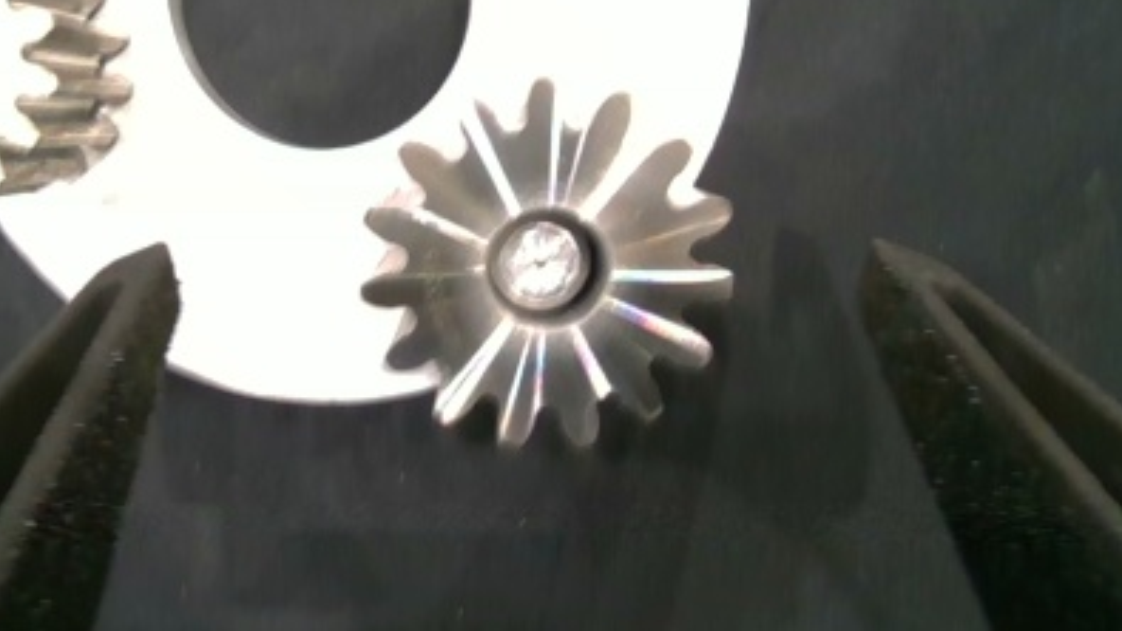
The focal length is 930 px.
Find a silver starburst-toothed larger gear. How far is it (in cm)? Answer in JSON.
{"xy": [549, 279], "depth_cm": 11.7}
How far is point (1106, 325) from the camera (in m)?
0.156
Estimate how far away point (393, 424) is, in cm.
17.1
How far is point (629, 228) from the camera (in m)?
0.117
